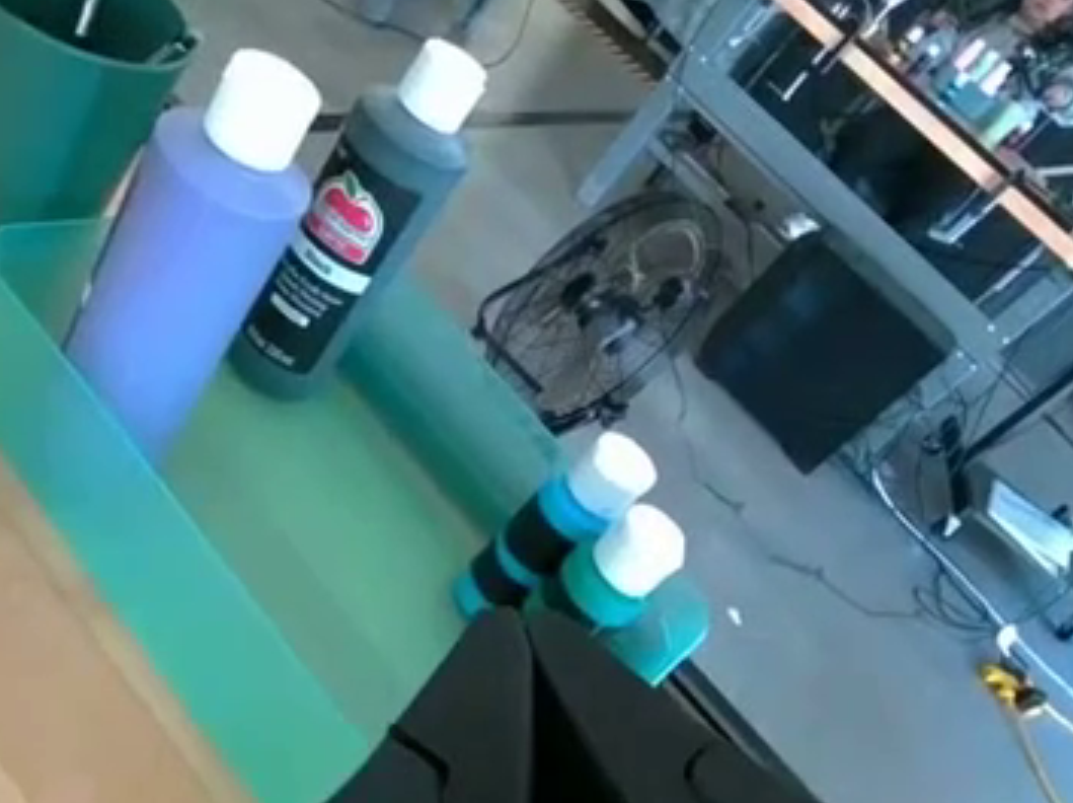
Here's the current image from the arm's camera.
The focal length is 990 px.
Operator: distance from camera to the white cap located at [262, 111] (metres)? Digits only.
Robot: 0.271
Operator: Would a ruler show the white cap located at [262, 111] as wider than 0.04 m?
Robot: Nope
